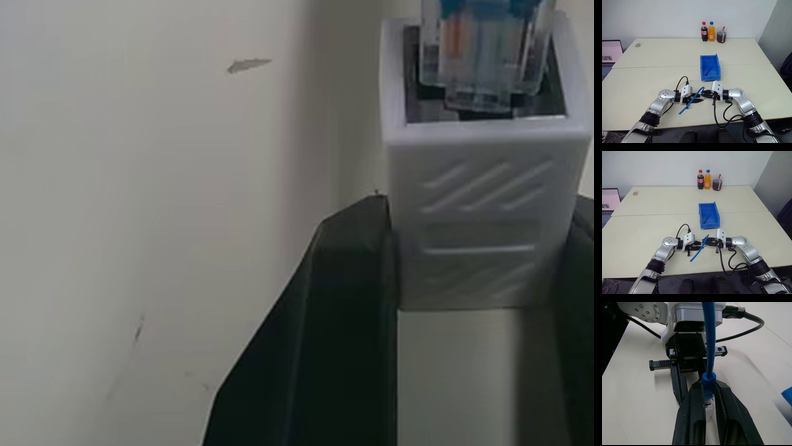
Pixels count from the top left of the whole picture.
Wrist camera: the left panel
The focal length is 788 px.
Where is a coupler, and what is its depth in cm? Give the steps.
Pixel: (483, 209)
Edges: (386, 167), (584, 158)
Span in the image = √((584 − 386)² + (167 − 158)²) = 198 px
True span ≈ 2.0 cm
Depth = focal length × true span / span in the image = 788 × 2.0 / 198 = 8.0 cm
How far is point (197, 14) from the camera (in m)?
0.144
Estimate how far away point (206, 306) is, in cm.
10.6
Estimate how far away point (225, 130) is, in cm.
12.6
